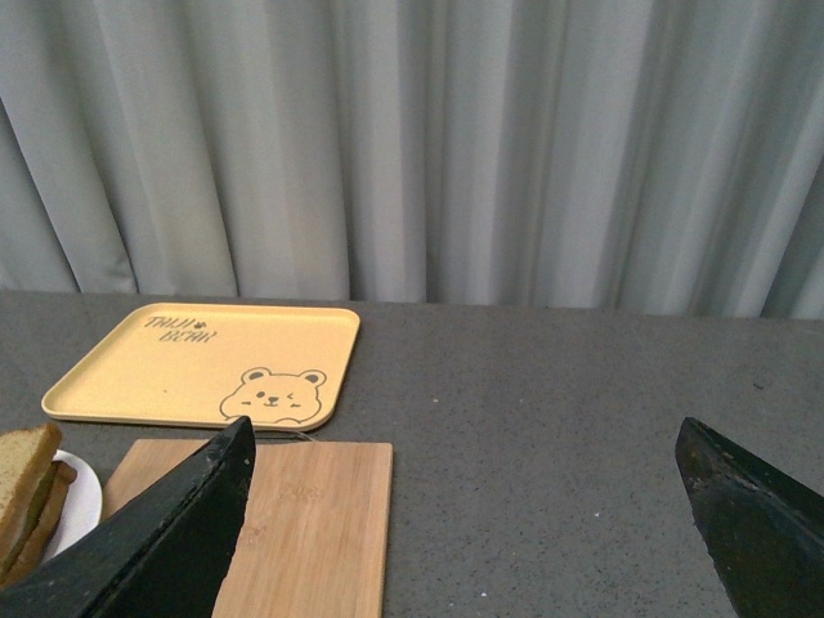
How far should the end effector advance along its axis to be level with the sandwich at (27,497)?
6.6 in
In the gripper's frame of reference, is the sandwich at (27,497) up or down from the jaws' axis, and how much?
8.6 in down
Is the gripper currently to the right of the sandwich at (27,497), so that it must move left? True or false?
true
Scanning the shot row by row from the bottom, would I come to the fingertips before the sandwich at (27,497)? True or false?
false
